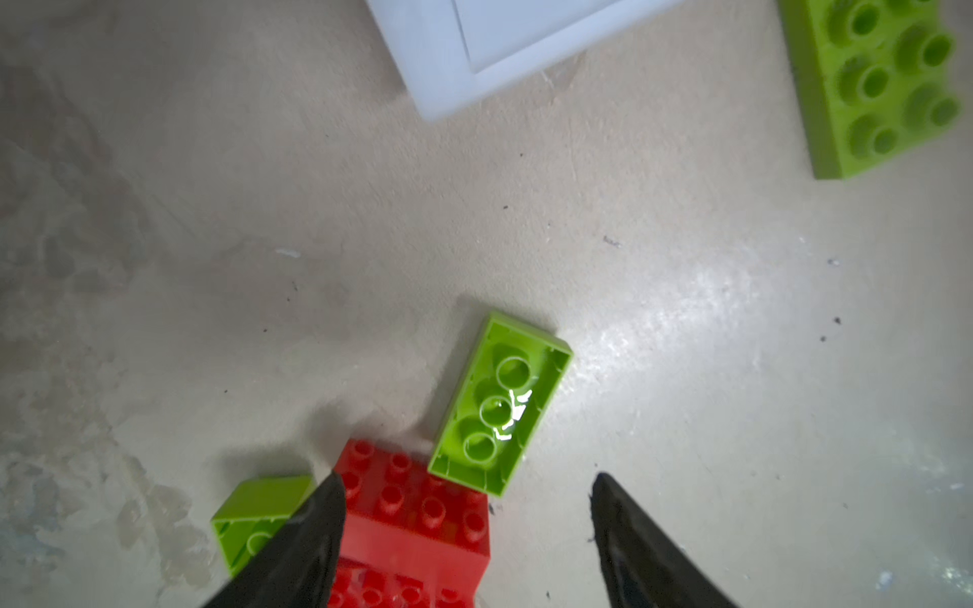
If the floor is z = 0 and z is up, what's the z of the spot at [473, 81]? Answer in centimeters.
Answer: 3 centimeters
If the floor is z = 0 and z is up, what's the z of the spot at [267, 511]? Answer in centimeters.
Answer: 2 centimeters
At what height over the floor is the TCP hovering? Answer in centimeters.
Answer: 5 centimeters
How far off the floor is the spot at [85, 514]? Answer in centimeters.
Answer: 0 centimeters
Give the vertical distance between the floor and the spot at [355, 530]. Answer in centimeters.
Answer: 3 centimeters
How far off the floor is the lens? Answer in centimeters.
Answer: 12 centimeters
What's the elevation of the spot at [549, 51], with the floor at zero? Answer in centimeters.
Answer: 3 centimeters
